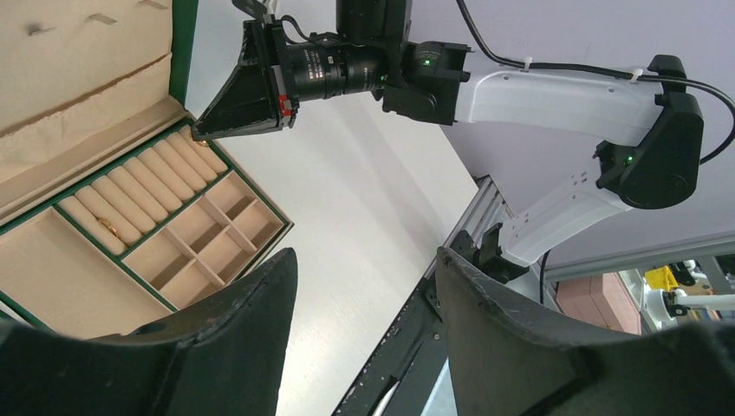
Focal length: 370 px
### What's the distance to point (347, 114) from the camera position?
The depth is 64.4 cm.

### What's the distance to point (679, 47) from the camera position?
The depth is 61.4 cm.

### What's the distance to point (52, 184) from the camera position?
The depth is 30.2 cm.

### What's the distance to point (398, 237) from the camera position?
The depth is 63.4 cm.

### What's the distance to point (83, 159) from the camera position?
The depth is 32.2 cm.

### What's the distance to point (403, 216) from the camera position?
The depth is 66.0 cm.

